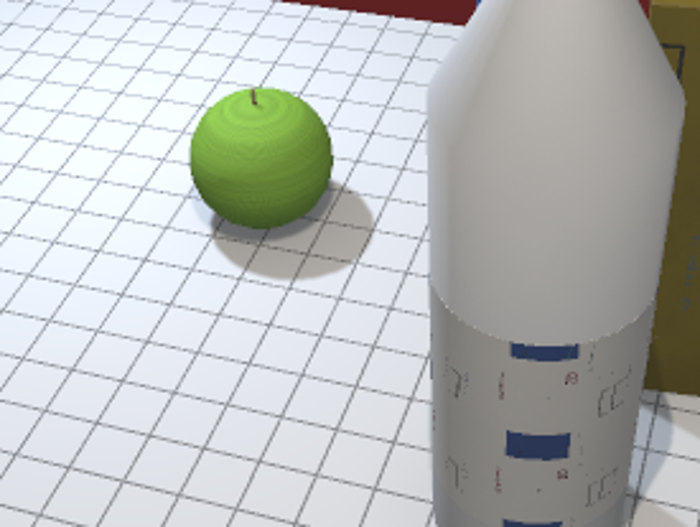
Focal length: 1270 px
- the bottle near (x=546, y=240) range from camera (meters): 0.422
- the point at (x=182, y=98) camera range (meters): 0.856
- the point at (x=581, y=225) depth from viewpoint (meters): 0.417
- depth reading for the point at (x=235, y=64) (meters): 0.881
